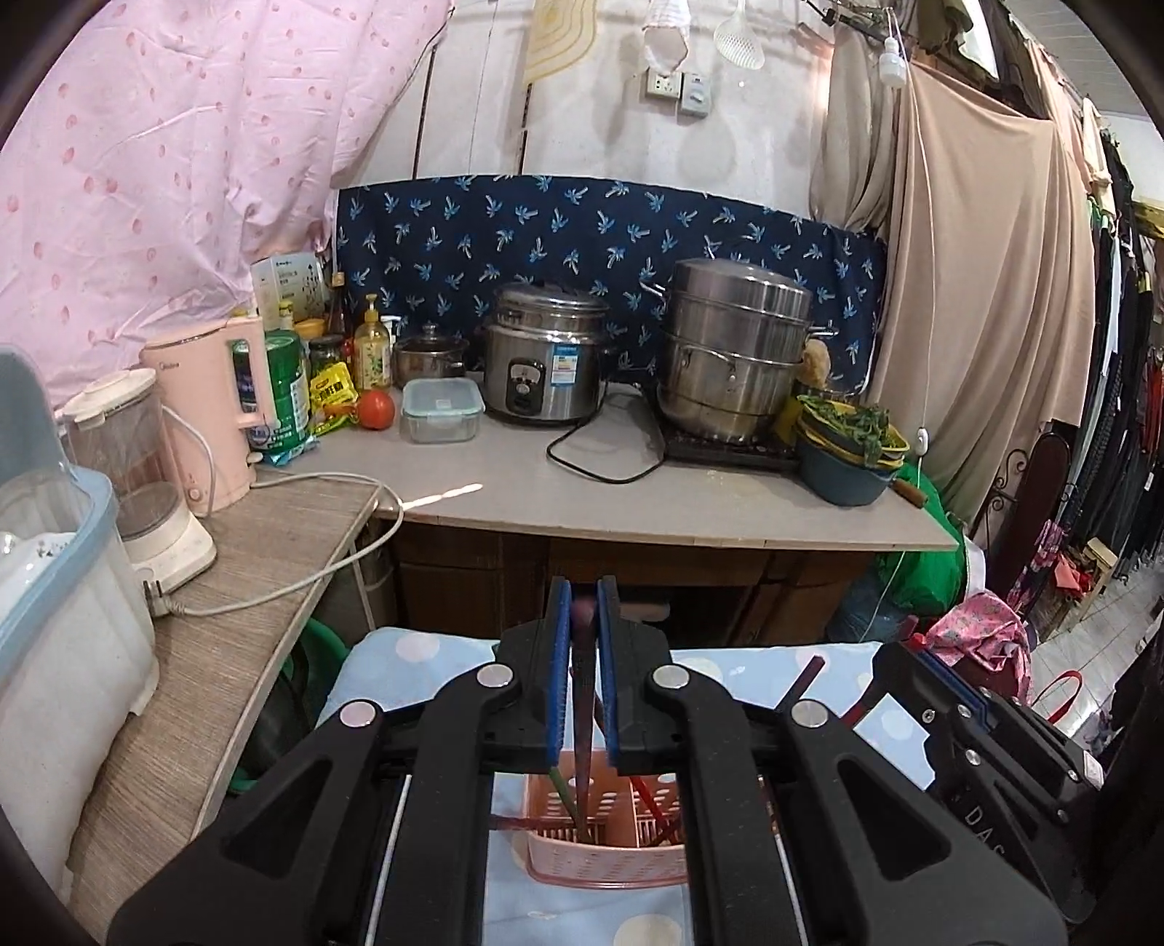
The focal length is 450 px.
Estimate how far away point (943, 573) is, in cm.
78.7
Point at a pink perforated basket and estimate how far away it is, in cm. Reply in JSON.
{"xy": [604, 852], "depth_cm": 16.9}
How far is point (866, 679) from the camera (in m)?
0.421
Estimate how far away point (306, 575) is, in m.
0.406
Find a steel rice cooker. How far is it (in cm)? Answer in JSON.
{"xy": [548, 364], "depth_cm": 80.1}
